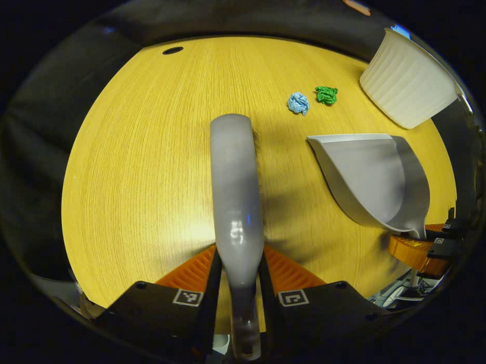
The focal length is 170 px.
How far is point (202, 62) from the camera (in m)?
0.229
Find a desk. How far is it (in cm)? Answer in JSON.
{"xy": [142, 161], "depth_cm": 17.3}
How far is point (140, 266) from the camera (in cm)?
13.9
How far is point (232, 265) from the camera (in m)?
0.110
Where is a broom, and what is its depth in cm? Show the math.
Location: (235, 182)
Opposite edges: (215, 239), (263, 235)
Apparent size = √((263 − 215)² + (239 − 235)²) = 48 px
Real size ≈ 3.6 cm
Distance = focal length × real size / apparent size = 170 × 3.6 / 48 = 12.8 cm
